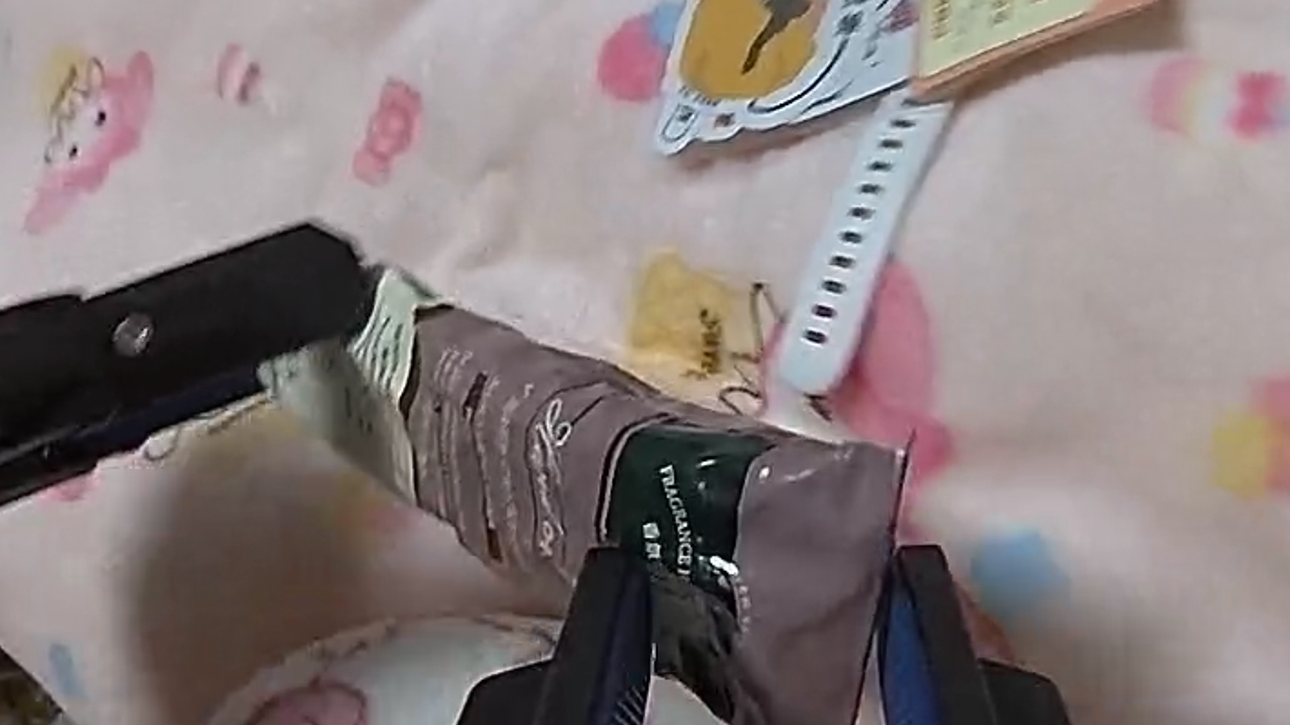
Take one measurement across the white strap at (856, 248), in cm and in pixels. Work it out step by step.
Physical span ≈ 6.3 cm
Opposite edges: (798, 394), (916, 98)
Apparent span = √((916 - 798)² + (394 - 98)²) = 319 px
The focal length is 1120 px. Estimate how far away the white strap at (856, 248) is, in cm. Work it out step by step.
Depth = focal length × physical span / apparent span = 1120 × 6.3 / 319 = 22.1 cm
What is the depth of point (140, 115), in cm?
38.4
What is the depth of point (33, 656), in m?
0.281
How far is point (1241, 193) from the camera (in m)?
0.174
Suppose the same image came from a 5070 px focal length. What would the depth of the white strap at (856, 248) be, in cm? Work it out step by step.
Depth = focal length × physical span / apparent span = 5070 × 6.3 / 319 = 100.1 cm
